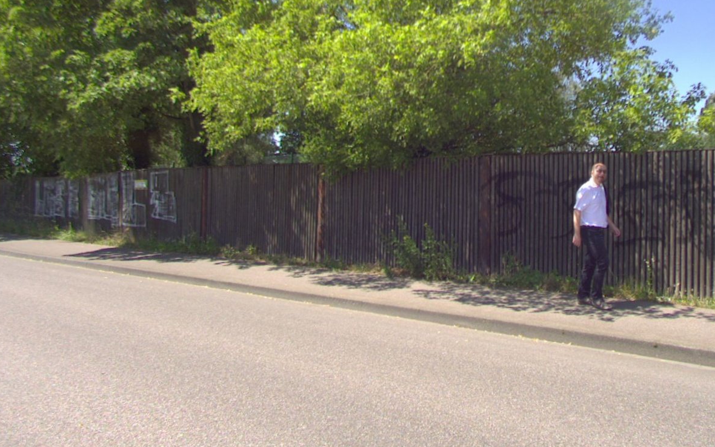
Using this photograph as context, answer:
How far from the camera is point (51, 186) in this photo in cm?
2219

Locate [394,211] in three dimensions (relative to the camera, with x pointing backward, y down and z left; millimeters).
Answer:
(-11326, -218, -701)

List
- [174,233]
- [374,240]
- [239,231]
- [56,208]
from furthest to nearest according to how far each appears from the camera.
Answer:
[56,208] > [174,233] > [239,231] > [374,240]

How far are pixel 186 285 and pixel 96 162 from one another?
9975 millimetres

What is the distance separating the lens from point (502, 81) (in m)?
9.70

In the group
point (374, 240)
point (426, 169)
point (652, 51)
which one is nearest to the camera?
point (652, 51)

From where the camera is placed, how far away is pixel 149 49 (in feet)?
46.1

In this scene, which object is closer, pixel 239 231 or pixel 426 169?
pixel 426 169

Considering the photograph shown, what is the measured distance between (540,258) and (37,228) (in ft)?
65.4

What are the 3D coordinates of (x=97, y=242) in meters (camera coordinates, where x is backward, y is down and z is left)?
(-18.27, 0.48, 7.28)

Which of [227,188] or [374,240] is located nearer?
[374,240]

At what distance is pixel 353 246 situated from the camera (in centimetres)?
1201

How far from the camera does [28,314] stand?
861 cm

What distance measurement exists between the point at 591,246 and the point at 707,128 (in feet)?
7.79

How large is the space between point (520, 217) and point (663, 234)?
7.37 feet

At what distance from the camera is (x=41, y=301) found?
9.71 meters

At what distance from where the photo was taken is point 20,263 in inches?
608

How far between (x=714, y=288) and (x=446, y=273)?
4182mm

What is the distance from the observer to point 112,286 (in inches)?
444

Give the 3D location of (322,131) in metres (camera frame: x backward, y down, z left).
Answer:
(-15.20, -2.24, 0.84)

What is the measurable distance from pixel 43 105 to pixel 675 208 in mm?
14806

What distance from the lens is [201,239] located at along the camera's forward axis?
50.6 ft

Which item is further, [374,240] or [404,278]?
[374,240]
